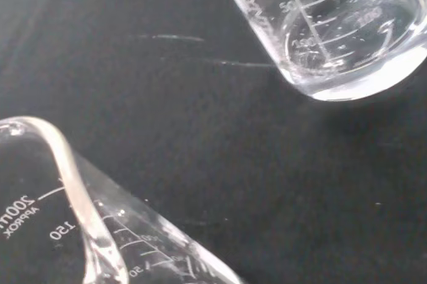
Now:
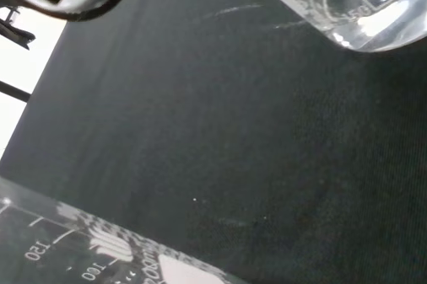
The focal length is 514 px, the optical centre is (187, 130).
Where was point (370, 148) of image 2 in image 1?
[320, 173]
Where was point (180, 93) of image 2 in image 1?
[115, 102]
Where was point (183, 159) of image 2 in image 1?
[127, 163]
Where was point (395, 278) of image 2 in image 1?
[346, 267]
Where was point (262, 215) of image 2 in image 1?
[222, 217]
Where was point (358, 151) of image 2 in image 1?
[310, 174]
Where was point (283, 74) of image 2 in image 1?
[234, 104]
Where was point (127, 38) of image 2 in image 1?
[34, 35]
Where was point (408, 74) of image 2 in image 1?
[348, 122]
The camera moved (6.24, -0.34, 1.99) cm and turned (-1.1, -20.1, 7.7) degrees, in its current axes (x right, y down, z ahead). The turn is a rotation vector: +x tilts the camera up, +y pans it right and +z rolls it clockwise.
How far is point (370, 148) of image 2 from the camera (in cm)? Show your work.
Match in image 1: (320, 173)
Lens distortion: small
Without the rotation = (320, 173) rotated by (1.1, 20.1, -7.7) degrees = (546, 135)
Parallax in x = 546 - 370 = 176 px
Pixels from centre = 546 - 187 = 359 px
Depth = (focal length × move right - pixels from centre × move ahead) / parallax = (514 × 6.24 - 359 × 1.99) / 176 = (3207.36 - 714.41) / 176 = 2492.95 / 176 = 14.2 cm
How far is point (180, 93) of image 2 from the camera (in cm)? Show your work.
Match in image 1: (115, 102)
Lens distortion: small
Without the rotation = (115, 102) rotated by (1.1, 20.1, -7.7) degrees = (293, 89)
Parallax in x = 293 - 180 = 113 px
Pixels from centre = 293 - 187 = 106 px
Depth = (focal length × move right - pixels from centre × move ahead) / parallax = (514 × 6.24 - 106 × 1.99) / 113 = (3207.36 - 210.94) / 113 = 2996.42 / 113 = 26.5 cm
